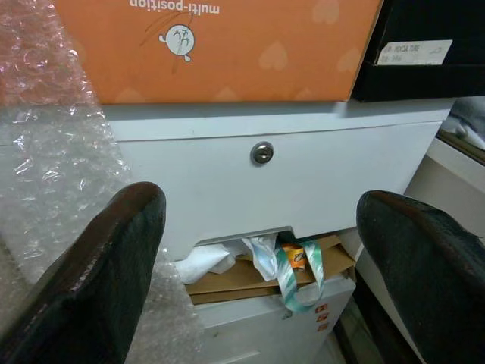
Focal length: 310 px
### check: width of the white paper at (423, 52) < 4 cm? Yes or no?
yes

### Guess how far the white paper at (423, 52) is from the lens.
25.1 cm

